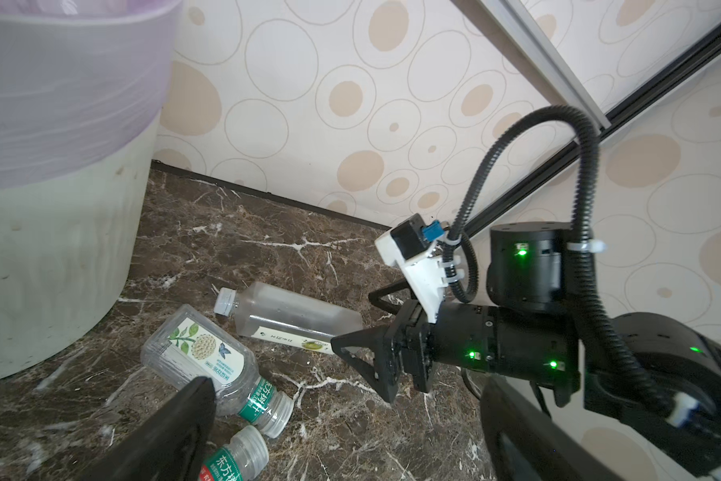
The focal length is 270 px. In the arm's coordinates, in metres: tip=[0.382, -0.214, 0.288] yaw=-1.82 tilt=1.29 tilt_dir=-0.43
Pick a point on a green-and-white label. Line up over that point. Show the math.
Green-and-white label: pixel (259, 398)
Going straight down, the gripper lands at: (187, 475)
Gap right in the image ≈ 0.041 m
Gap up in the image ≈ 0.058 m
Image right, in the arm's axes = (cos(yaw), sin(yaw)) = (cos(-1.82), sin(-1.82)) = (-0.247, -0.969)
Image up, in the arm's axes = (-sin(yaw), cos(yaw)) = (0.969, -0.247)
Move = gap right · image right + gap up · image up = 0.041 · (-0.247, -0.969) + 0.058 · (0.969, -0.247) = (0.046, -0.054) m
Goal = tip + move = (0.382, -0.214) + (0.046, -0.054) = (0.428, -0.268) m
Length of the move = √(0.046² + (-0.054)²) = 0.071 m
Lined up before moving (within 0.02 m)? 0.071 ≥ 0.02, so no
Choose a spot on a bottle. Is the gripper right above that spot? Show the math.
Bottle: pixel (190, 349)
Going straight down, the gripper lands at: (187, 475)
Gap right in the image ≈ -0.040 m
Gap up in the image ≈ 0.085 m
Image right, in the arm's axes = (cos(yaw), sin(yaw)) = (cos(-1.82), sin(-1.82)) = (-0.247, -0.969)
Image up, in the arm's axes = (-sin(yaw), cos(yaw)) = (0.969, -0.247)
Move = gap right · image right + gap up · image up = -0.040 · (-0.247, -0.969) + 0.085 · (0.969, -0.247) = (0.092, 0.018) m
Goal = tip + move = (0.382, -0.214) + (0.092, 0.018) = (0.474, -0.196) m
Length of the move = √(0.092² + 0.018²) = 0.094 m
Lined up (within 0.02 m)? 0.094 ≥ 0.02, so no
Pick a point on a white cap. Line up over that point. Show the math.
White cap: pixel (225, 301)
Going straight down, the gripper lands at: (187, 475)
Gap right in the image ≈ -0.022 m (as if seen from straight overhead; perspective puts the point's pixel right of the landing spot)
Gap up in the image ≈ 0.150 m
Image right, in the arm's axes = (cos(yaw), sin(yaw)) = (cos(-1.82), sin(-1.82)) = (-0.247, -0.969)
Image up, in the arm's axes = (-sin(yaw), cos(yaw)) = (0.969, -0.247)
Move = gap right · image right + gap up · image up = -0.022 · (-0.247, -0.969) + 0.150 · (0.969, -0.247) = (0.151, -0.016) m
Goal = tip + move = (0.382, -0.214) + (0.151, -0.016) = (0.533, -0.230) m
Length of the move = √(0.151² + (-0.016)²) = 0.152 m
Lined up before moving (within 0.02 m)? 0.152 ≥ 0.02, so no
